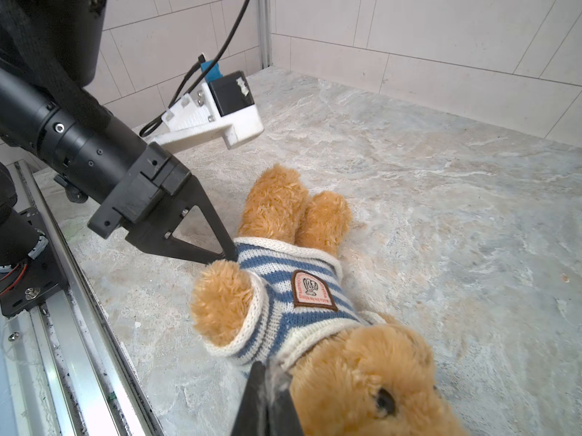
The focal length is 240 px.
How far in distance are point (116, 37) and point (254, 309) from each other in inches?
27.43

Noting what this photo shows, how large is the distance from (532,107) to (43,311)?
0.846 meters

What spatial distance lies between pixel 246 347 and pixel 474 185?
43.8cm

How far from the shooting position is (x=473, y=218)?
1.239ft

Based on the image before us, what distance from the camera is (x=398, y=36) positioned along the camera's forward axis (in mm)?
601

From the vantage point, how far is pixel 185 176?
0.514 feet

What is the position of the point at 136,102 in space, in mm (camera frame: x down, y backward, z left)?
(-281, -613, 408)

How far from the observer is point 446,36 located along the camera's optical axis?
1.814 feet

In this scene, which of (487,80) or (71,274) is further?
(487,80)

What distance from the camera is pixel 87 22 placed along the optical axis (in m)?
0.136

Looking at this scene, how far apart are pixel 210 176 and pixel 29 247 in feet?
0.910

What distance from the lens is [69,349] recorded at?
0.235 m

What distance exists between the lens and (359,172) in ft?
1.469

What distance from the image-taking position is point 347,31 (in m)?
0.664

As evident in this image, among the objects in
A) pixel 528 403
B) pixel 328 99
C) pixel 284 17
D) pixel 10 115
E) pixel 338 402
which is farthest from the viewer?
pixel 284 17

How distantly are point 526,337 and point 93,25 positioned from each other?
434 millimetres

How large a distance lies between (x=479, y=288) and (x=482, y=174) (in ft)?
0.713

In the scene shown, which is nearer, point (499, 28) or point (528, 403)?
point (528, 403)

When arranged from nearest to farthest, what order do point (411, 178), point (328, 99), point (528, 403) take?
point (528, 403), point (411, 178), point (328, 99)

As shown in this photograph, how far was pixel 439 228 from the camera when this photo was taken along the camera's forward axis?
36.5cm

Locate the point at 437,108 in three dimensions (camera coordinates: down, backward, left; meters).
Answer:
(-0.227, -0.618, -0.322)

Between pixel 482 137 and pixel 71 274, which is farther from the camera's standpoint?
pixel 482 137

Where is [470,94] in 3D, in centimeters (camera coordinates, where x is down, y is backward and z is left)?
(-23.3, -57.3, -35.9)
